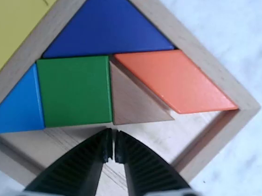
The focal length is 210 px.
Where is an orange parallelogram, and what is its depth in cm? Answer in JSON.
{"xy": [177, 80], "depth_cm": 11.4}
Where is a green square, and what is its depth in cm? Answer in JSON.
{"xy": [74, 89], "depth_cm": 10.9}
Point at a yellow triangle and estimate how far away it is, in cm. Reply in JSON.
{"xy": [5, 23], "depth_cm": 10.2}
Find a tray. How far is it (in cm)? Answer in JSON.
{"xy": [201, 56], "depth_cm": 11.4}
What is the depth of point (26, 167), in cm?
11.7
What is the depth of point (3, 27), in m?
0.102
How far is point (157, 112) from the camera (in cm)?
11.6
